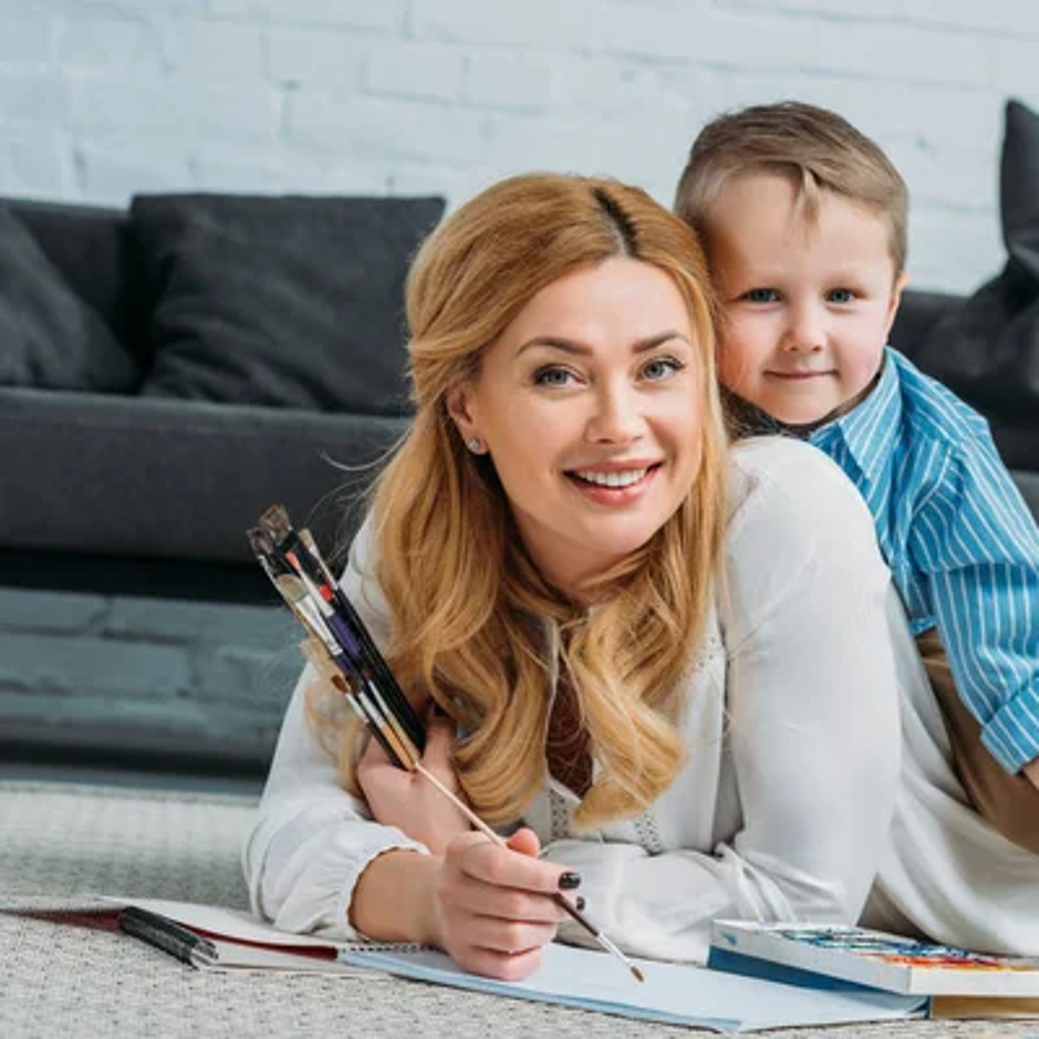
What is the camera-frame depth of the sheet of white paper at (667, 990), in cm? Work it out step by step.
Edges: (343, 949), (856, 1023)
True size parallel to the image plane: about 28.0 cm
Apparent size = sqrt((856 - 343)^2 + (1023 - 949)^2) = 518 px
Focal length: about 2170 px
Distance = focal length * true size / apparent size = 2170 * 28.0 / 518 = 117.3 cm
